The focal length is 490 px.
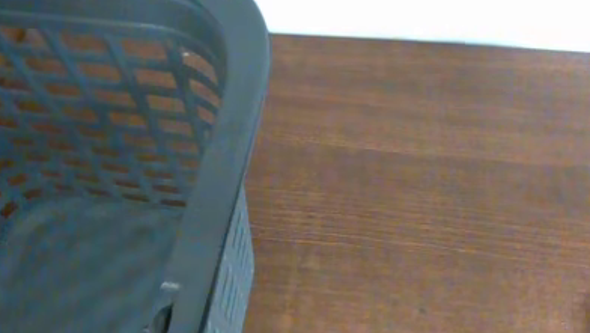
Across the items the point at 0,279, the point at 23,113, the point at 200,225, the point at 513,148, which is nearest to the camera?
the point at 200,225

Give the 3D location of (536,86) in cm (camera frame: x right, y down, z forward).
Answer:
(26.4, -8.7, 52.6)

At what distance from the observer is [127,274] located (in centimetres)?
44.9

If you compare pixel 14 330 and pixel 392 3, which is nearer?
pixel 14 330

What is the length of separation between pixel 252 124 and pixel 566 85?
464 millimetres

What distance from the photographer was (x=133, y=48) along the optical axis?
0.292m

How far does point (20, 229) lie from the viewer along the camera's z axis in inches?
18.54

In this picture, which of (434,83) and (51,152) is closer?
(51,152)

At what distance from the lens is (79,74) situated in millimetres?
306

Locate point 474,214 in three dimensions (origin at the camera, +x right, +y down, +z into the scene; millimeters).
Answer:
(174, 47, 461)

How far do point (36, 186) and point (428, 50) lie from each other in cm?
43.0

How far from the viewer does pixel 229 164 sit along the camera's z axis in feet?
0.592

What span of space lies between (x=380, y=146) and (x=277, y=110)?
0.118 metres

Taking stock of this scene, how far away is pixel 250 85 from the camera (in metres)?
0.198

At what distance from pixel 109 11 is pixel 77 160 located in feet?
0.673

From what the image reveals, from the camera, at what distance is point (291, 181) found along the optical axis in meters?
0.495

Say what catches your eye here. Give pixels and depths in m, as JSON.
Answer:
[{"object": "grey basket", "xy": [18, 204], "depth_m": 0.468}]

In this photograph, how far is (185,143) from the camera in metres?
0.383
